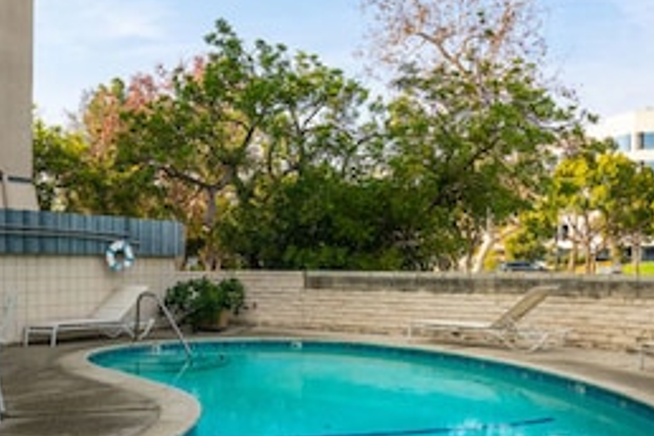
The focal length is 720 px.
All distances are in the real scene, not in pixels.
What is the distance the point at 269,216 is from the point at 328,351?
15.2 ft

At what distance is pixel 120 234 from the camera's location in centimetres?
1235

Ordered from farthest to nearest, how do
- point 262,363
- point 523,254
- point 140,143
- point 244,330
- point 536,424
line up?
point 523,254 → point 140,143 → point 244,330 → point 262,363 → point 536,424

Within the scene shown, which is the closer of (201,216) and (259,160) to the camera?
(259,160)

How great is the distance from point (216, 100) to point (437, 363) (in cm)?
757

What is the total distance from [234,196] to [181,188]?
3773 millimetres

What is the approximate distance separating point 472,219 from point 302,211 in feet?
12.8

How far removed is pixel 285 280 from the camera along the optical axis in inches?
537

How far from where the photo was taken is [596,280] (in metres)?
11.1

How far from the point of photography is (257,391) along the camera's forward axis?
8.04 m

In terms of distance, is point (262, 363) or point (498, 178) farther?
point (498, 178)

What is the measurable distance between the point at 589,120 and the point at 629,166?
24.5 meters

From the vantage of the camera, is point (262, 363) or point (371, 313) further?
point (371, 313)

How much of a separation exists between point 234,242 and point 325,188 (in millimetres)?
2304

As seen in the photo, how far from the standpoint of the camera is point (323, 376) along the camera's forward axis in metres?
9.04

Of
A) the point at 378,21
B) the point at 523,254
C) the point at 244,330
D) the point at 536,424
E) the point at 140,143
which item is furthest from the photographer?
the point at 523,254

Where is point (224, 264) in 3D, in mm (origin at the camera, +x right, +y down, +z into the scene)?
(-2487, 1132, 16669)

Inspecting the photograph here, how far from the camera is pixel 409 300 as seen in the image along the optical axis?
41.3 ft

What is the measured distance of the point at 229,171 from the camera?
1554 cm

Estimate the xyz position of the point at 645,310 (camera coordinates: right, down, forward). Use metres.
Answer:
(4.22, 1.30, 10.43)

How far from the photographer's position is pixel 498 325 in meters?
10.6

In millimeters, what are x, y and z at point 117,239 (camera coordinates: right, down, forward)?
(-3734, 394, 12260)

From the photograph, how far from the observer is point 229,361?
401 inches
